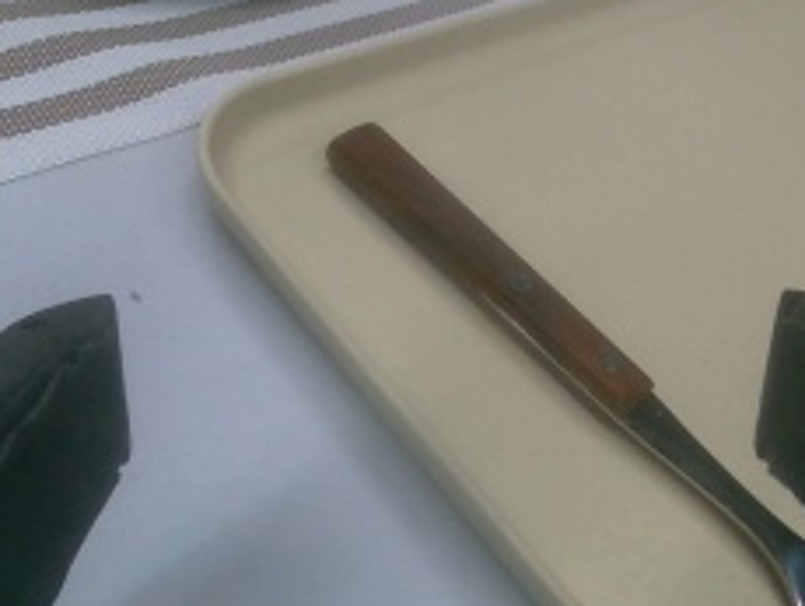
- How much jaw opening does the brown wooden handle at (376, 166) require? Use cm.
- ~1.5 cm
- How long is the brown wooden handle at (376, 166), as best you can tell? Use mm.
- ~97 mm
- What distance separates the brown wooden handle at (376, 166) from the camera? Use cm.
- ~19.5 cm
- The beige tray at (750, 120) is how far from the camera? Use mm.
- ~262 mm
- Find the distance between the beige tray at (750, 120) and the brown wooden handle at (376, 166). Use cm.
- ~14.9 cm
